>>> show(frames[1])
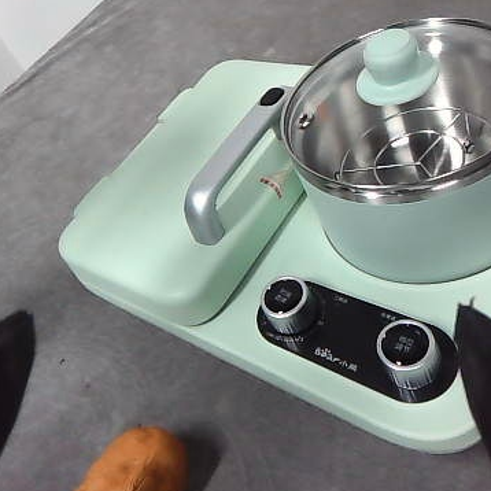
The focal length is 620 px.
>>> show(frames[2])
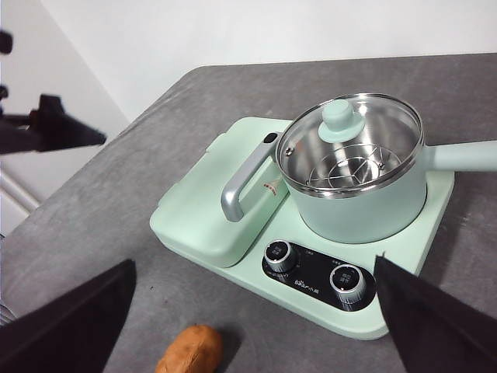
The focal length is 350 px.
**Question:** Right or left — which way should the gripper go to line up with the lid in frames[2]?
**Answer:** right

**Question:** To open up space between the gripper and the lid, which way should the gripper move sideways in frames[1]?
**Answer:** left

